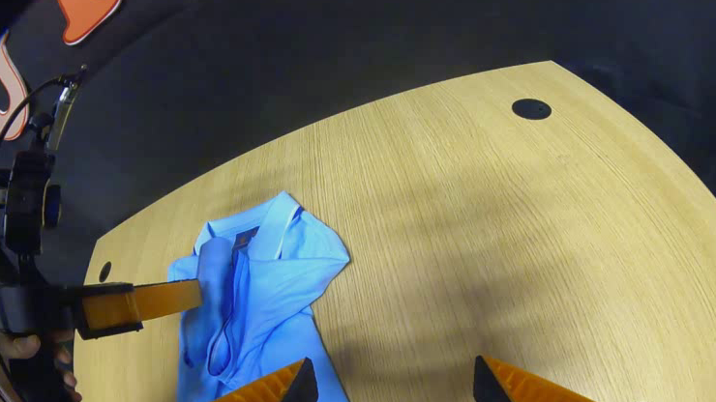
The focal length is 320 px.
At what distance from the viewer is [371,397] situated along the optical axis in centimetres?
19.4

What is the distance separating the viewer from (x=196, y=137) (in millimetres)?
466

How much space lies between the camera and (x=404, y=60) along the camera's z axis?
0.415 metres

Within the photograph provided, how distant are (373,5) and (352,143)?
22.3cm

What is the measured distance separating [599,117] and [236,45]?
481 mm

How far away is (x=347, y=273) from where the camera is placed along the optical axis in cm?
28.7

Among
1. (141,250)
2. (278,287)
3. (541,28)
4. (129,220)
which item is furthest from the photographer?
(129,220)

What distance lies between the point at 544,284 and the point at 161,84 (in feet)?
1.725

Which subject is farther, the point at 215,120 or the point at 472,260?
the point at 215,120

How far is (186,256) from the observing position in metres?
0.407

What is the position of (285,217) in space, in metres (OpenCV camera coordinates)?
(-0.085, 0.021, 0.358)

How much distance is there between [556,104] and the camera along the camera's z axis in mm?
348

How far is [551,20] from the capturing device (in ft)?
1.091

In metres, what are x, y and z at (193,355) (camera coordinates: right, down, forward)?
(-0.179, 0.174, 0.254)

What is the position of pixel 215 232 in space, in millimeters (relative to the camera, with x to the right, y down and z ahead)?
(-205, 46, 409)

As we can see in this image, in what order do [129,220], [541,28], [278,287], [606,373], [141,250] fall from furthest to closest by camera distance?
[129,220] → [141,250] → [541,28] → [278,287] → [606,373]

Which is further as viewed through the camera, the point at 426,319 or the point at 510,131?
the point at 510,131

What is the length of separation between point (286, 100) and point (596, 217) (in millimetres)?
444

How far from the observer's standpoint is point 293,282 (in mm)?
290

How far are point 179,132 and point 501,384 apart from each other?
21.34 inches

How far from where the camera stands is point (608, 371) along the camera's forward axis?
0.441 feet

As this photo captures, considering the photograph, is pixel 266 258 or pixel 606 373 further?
pixel 266 258

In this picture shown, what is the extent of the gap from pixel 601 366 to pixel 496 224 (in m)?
0.170
